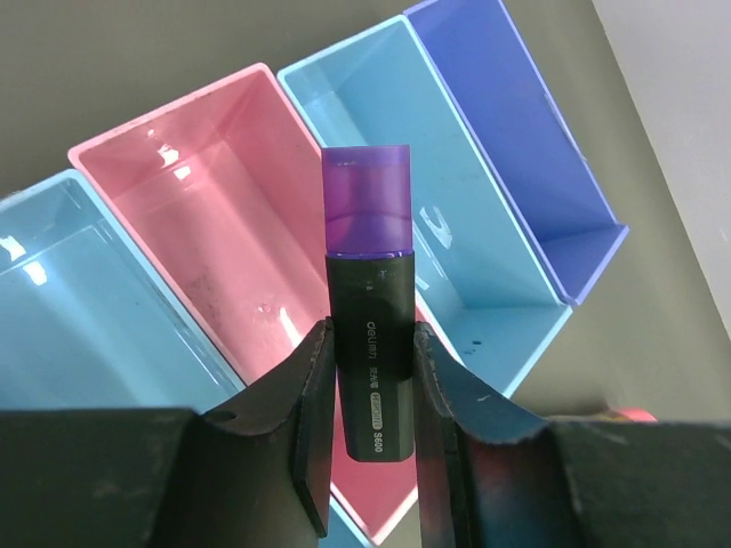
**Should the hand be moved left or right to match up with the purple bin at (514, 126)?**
right

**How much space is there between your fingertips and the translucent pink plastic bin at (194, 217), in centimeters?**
11.5 cm

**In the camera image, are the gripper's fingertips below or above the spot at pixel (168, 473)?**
above

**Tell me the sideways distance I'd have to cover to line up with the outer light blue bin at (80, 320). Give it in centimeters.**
left: 12.2 cm

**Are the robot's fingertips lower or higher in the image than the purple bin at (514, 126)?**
lower

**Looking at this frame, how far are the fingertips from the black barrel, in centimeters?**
2.1 cm

